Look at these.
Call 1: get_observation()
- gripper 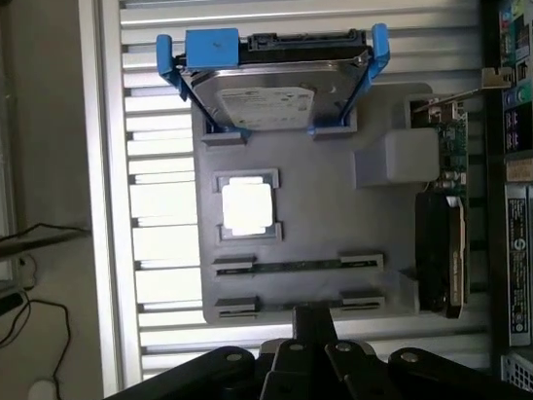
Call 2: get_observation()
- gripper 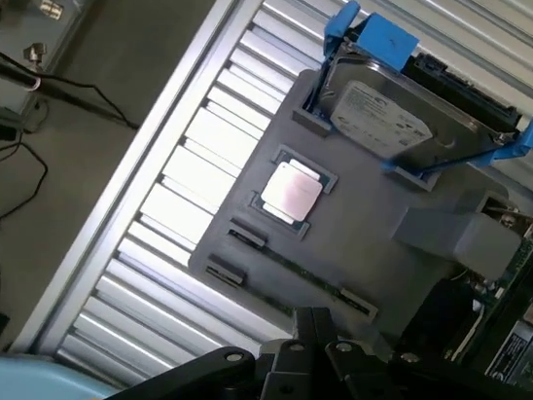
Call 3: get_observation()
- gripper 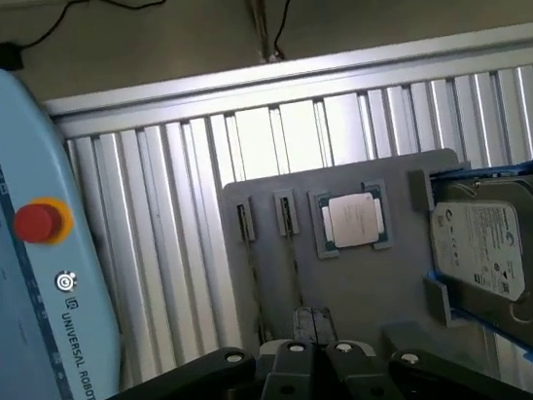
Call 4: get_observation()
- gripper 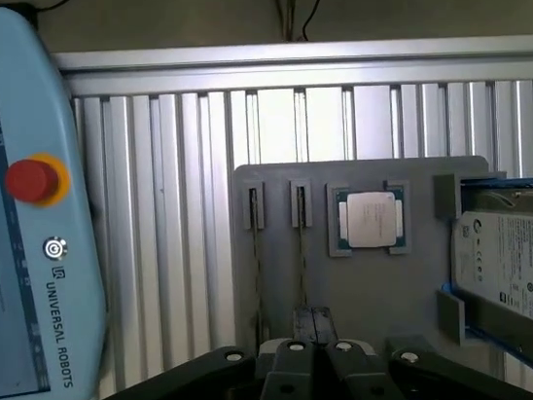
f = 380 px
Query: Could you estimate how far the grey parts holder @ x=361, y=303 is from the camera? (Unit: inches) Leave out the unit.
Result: 12.1
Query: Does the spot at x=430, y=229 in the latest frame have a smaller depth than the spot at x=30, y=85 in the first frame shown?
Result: yes
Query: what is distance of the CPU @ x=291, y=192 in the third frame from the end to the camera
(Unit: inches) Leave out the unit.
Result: 12.7
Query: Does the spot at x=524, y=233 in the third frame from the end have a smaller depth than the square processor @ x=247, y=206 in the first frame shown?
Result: yes
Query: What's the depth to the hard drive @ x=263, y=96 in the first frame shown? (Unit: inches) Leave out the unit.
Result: 9.3
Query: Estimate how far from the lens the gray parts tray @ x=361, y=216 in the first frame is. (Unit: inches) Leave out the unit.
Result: 13.3
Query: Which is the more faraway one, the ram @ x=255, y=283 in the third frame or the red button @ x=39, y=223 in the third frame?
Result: ram
